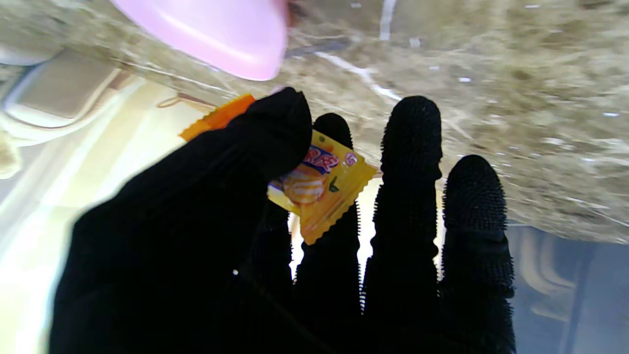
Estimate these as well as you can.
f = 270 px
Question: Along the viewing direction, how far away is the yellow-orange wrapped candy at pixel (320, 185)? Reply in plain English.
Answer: It's about 10.0 cm away.

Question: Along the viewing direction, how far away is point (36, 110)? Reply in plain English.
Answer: It's about 38.0 cm away.

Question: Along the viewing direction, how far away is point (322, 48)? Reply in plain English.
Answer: It's about 22.6 cm away.

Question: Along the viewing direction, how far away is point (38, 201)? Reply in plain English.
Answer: It's about 35.0 cm away.

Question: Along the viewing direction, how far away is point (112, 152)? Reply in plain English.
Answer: It's about 41.9 cm away.

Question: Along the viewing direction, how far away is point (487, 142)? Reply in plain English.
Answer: It's about 27.2 cm away.

